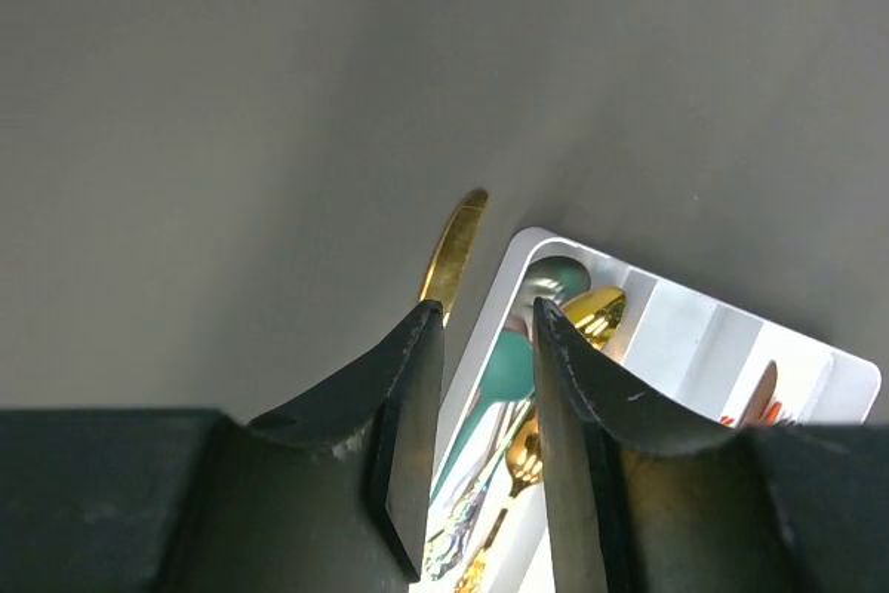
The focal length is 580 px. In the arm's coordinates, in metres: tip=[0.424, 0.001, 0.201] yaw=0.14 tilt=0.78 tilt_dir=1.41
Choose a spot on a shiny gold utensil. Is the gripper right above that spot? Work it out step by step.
Shiny gold utensil: at (449, 260)
Where the gripper would land: (400, 230)
Offset right in the image: about 0.028 m
Offset up in the image: about -0.018 m
Image right, in the arm's axes = (cos(yaw), sin(yaw)) = (cos(0.14), sin(0.14)) = (0.990, 0.140)
Image up, in the arm's axes = (-sin(yaw), cos(yaw)) = (-0.140, 0.990)
Move = offset right * image right + offset up * image up = 0.028 * (0.990, 0.140) + (-0.018) * (-0.140, 0.990) = (0.030, -0.014) m
Target = tip + move = (0.424, 0.001) + (0.030, -0.014) = (0.454, -0.013) m
Distance to move = sqrt(0.030^2 + (-0.014)^2) = 0.033 m
Lined up (within 0.02 m)? 0.033 >= 0.02, so no
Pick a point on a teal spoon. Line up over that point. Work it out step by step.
Teal spoon: at (505, 381)
Where the gripper would land: (400, 230)
Offset right in the image: about 0.057 m
Offset up in the image: about -0.090 m
Image right, in the arm's axes = (cos(yaw), sin(yaw)) = (cos(0.14), sin(0.14)) = (0.990, 0.140)
Image up, in the arm's axes = (-sin(yaw), cos(yaw)) = (-0.140, 0.990)
Move = offset right * image right + offset up * image up = 0.057 * (0.990, 0.140) + (-0.090) * (-0.140, 0.990) = (0.069, -0.081) m
Target = tip + move = (0.424, 0.001) + (0.069, -0.081) = (0.493, -0.080) m
Distance to move = sqrt(0.069^2 + (-0.081)^2) = 0.106 m
Lined up before moving (within 0.02 m)? 0.106 >= 0.02, so no
